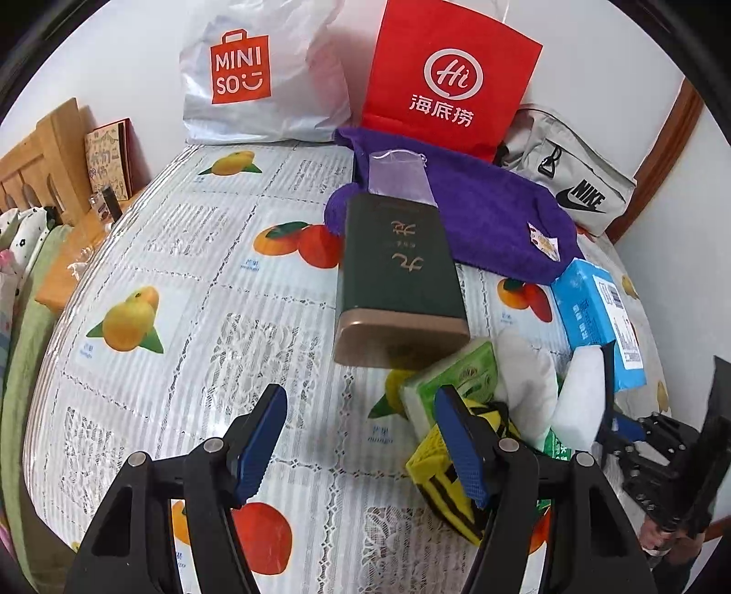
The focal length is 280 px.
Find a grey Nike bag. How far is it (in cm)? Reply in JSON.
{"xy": [576, 192], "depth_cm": 36.1}
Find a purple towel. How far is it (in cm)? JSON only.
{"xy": [484, 215], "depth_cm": 33.2}
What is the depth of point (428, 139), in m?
0.365
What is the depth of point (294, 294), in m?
0.221
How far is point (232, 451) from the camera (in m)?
0.071
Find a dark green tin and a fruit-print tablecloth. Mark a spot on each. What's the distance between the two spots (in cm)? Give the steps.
Dark green tin: pixel (398, 274), depth ≈ 16.9 cm
Fruit-print tablecloth: pixel (192, 320), depth ≈ 19.1 cm
Offset in the image plane ≈ 15.6 cm
Depth offset = 19.1 - 16.9 = 2.2 cm
Straight-line distance = √(offset in the image plane² + depth offset²) = √(15.6² + 2.2²) = 15.8 cm
